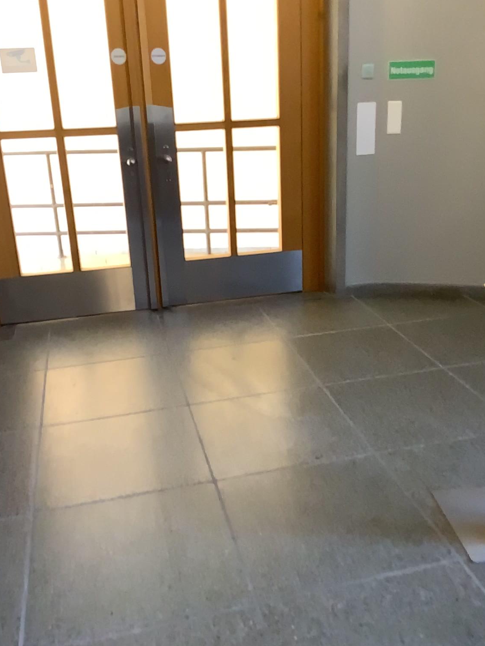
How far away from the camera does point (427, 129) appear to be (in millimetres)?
4418

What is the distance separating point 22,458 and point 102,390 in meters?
0.66

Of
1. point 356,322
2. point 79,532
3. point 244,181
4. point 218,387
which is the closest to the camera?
point 79,532

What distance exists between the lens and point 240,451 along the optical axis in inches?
115

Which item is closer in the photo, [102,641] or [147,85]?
[102,641]

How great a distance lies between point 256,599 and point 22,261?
303 cm

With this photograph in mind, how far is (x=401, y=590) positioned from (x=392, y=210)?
3.04 meters

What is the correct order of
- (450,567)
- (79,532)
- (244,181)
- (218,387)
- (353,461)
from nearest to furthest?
1. (450,567)
2. (79,532)
3. (353,461)
4. (218,387)
5. (244,181)

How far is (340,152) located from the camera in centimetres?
454

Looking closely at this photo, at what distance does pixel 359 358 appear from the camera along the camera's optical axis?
3765 mm

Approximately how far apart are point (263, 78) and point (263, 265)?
1.24 metres

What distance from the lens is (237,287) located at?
479cm

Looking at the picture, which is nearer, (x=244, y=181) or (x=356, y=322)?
(x=356, y=322)

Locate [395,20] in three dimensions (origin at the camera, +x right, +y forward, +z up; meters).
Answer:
(0.96, 4.22, 1.91)

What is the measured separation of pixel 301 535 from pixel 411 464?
63 cm

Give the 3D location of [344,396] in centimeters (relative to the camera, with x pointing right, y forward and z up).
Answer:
(50, 336, -36)

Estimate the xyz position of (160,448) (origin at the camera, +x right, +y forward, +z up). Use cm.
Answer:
(-35, 298, -54)

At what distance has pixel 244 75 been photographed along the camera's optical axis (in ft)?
14.2

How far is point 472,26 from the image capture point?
412 cm

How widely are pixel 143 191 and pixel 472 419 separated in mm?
2501

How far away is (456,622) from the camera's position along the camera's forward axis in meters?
2.00

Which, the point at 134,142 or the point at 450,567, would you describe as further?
the point at 134,142

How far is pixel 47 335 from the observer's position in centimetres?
427
